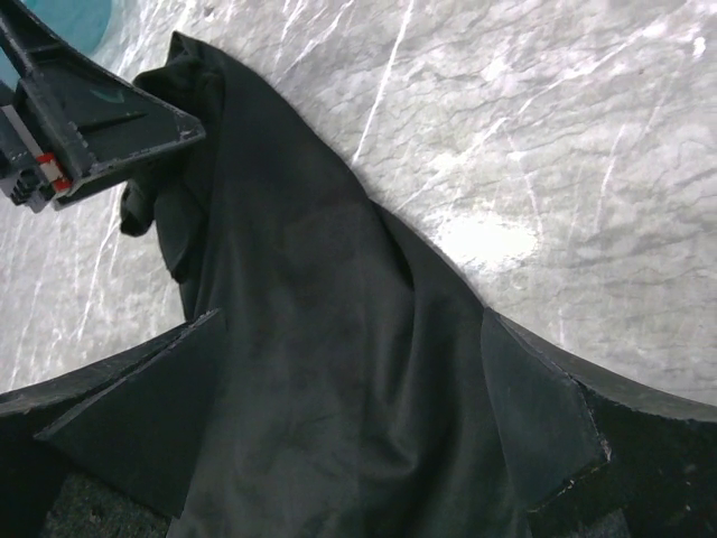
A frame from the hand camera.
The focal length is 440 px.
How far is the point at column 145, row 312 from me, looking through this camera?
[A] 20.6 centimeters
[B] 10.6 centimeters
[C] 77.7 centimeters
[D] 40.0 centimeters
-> [D]
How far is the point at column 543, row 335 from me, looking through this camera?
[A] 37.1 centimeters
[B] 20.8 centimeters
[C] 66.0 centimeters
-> [B]
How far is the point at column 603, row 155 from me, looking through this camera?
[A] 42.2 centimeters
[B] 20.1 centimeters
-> [B]
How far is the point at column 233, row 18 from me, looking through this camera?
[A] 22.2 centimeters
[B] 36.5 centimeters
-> [B]
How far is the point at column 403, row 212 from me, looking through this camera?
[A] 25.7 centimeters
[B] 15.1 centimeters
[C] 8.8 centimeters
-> [A]
